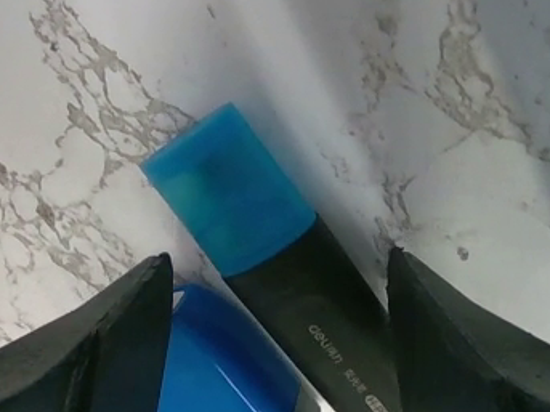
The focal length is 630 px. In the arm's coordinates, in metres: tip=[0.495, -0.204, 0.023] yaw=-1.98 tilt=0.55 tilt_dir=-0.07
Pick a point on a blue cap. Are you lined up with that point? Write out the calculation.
Blue cap: pixel (217, 175)
Where the gripper would land: (278, 268)
Offset right in the picture: about -0.011 m
Offset up in the picture: about 0.026 m
Picture right, in the arm's axes = (cos(yaw), sin(yaw)) = (cos(-1.98), sin(-1.98)) = (-0.398, -0.917)
Picture up, in the arm's axes = (-sin(yaw), cos(yaw)) = (0.917, -0.398)
Move = offset right * picture right + offset up * picture up = -0.011 * (-0.398, -0.917) + 0.026 * (0.917, -0.398) = (0.028, 0.000) m
Goal = tip + move = (0.495, -0.204) + (0.028, 0.000) = (0.523, -0.204) m
Length of the move = sqrt(0.028^2 + 0.000^2) = 0.028 m
Lined up (within 0.02 m)? 0.028 >= 0.02, so no
